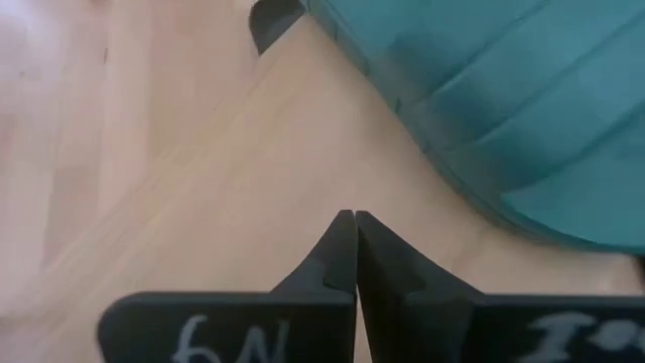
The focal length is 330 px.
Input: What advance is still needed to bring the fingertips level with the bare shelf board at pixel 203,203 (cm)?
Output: 4.1 cm
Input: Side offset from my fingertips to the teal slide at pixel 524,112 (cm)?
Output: right: 5.7 cm
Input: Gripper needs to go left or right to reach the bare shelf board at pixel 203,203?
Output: left
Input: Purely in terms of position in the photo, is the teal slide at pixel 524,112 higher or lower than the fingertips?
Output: higher
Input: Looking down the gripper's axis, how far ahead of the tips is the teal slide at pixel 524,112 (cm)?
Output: 1.3 cm
